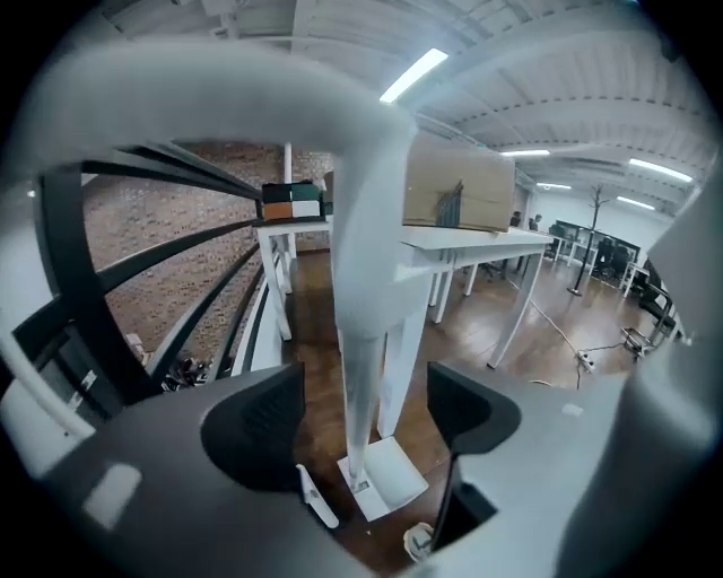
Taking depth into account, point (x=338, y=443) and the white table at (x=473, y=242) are 80.8 cm apart.
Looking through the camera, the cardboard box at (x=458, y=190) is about 20.6 cm away.
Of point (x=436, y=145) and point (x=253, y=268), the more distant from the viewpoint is point (x=253, y=268).
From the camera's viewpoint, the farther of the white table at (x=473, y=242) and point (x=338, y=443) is point (x=338, y=443).
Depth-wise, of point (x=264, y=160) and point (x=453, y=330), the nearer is point (x=453, y=330).
